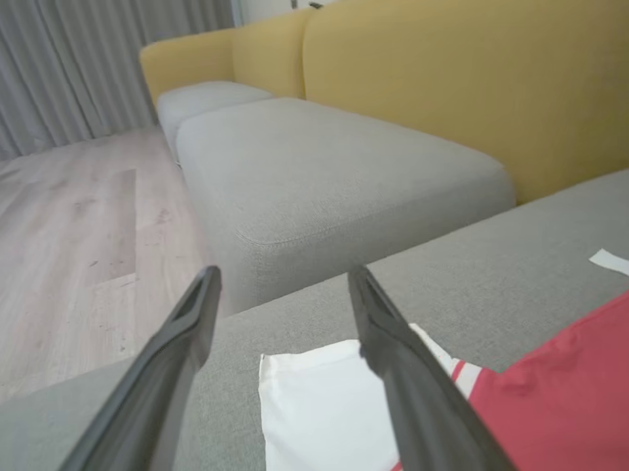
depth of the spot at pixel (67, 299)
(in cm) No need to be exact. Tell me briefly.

Along the camera's viewing axis, the spot at pixel (67, 299) is 89 cm out.

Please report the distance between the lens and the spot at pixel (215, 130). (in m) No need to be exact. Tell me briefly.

The spot at pixel (215, 130) is at a depth of 0.99 m.

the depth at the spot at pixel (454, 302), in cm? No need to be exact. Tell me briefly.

The range from the camera to the spot at pixel (454, 302) is 29 cm.

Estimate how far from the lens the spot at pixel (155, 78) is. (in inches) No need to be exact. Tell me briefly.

The depth of the spot at pixel (155, 78) is 92 in.

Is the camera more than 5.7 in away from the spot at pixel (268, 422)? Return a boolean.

true

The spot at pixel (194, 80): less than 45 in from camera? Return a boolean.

false

